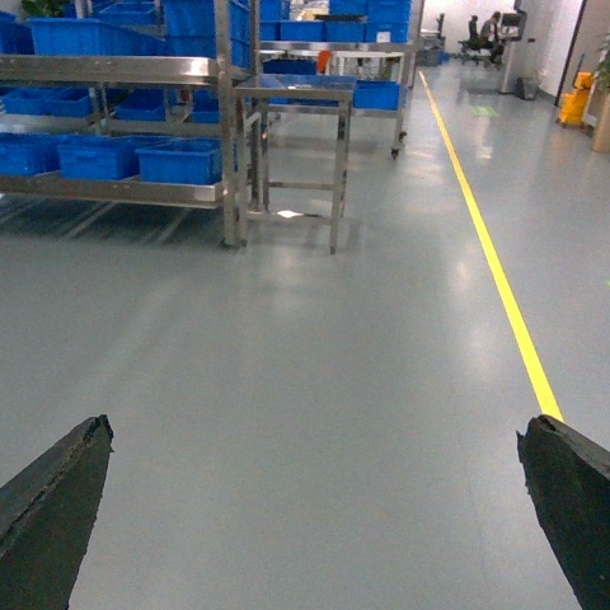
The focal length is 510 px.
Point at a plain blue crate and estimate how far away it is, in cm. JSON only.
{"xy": [179, 162], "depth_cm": 238.4}
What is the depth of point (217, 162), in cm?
251.2
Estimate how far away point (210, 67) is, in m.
2.141
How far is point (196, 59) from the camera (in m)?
2.100
